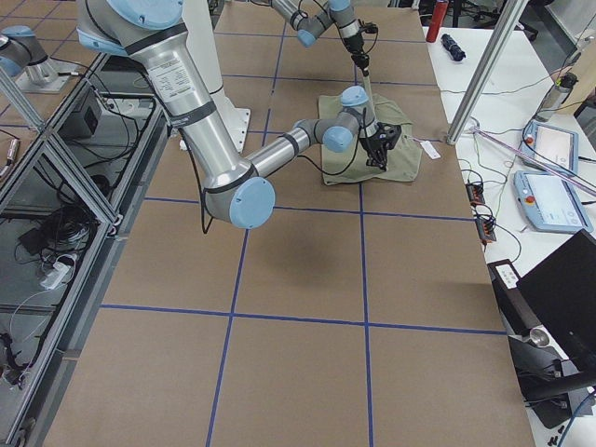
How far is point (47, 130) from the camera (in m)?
1.551
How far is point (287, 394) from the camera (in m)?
0.898
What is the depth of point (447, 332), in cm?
99.0
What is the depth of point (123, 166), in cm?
231.9
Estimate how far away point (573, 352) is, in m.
0.899
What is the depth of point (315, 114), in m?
1.558
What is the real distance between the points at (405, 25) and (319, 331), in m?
1.888
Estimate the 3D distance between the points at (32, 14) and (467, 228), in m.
2.752
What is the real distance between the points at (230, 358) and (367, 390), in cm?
37.8
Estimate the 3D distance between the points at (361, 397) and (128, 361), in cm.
63.9
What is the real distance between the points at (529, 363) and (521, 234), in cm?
51.0
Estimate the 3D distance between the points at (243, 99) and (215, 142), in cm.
101.8
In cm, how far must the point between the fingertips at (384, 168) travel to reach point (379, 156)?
8.4
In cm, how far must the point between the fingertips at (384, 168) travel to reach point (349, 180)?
13.8
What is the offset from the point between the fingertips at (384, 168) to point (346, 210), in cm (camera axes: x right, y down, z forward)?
-13.2, 15.3, 0.9
